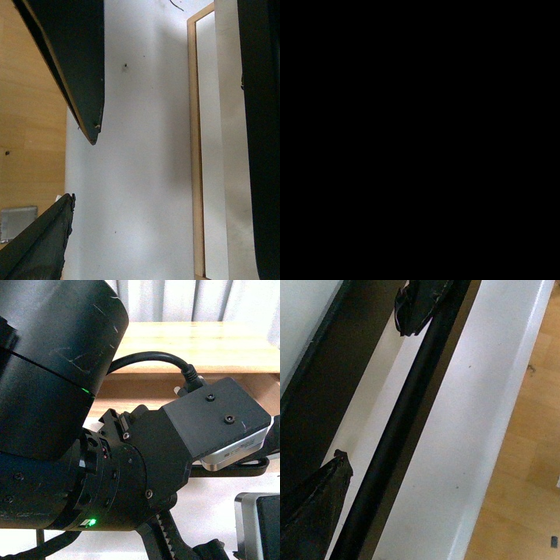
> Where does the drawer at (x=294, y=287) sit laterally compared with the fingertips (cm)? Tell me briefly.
Around 4.5 centimetres left.
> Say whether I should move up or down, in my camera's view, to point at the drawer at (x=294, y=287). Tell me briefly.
Up in the wrist-cam view.
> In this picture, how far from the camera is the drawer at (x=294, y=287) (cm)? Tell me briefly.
About 7.6 centimetres.
